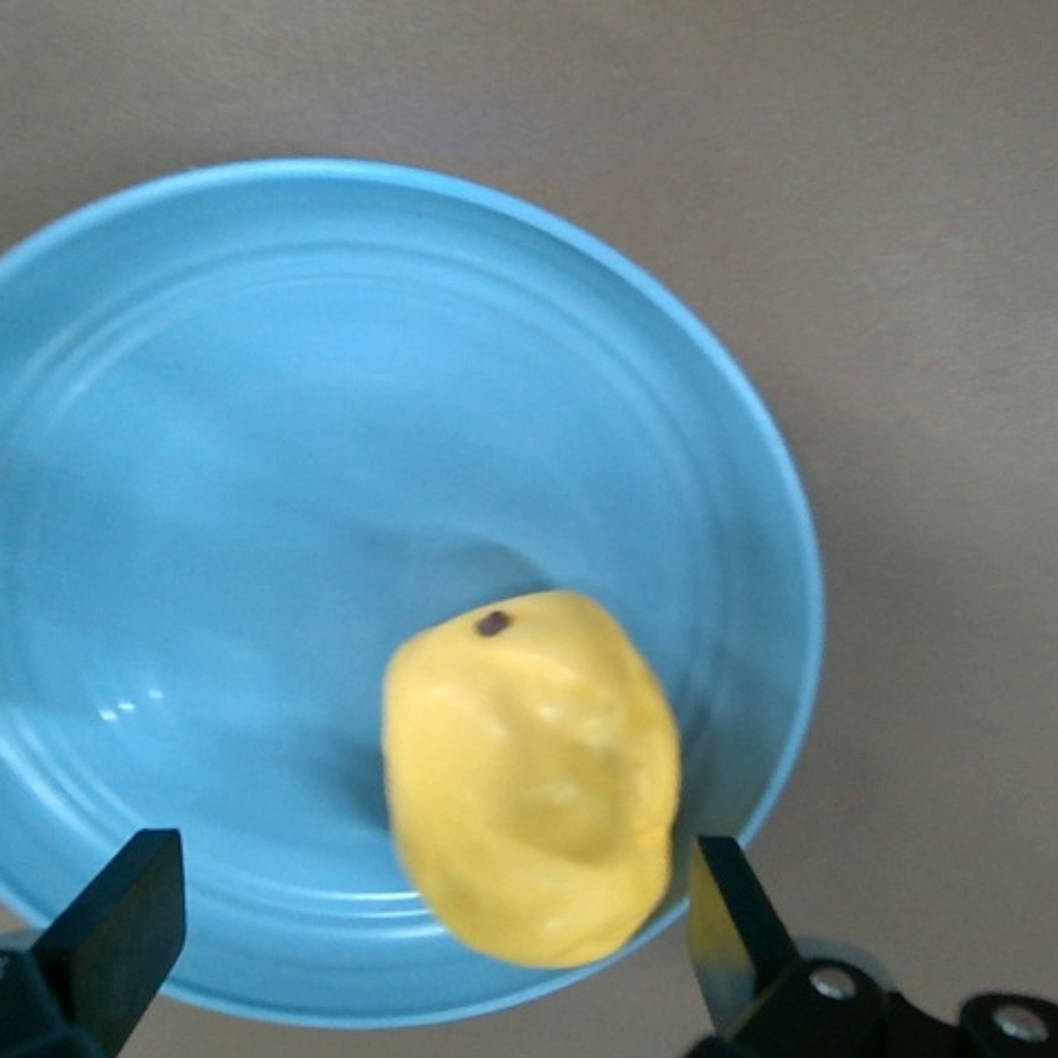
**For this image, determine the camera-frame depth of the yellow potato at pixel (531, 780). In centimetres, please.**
16.3 centimetres

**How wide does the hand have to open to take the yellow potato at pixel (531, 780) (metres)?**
0.060 metres

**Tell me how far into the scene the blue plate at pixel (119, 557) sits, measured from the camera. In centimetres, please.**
18.4 centimetres

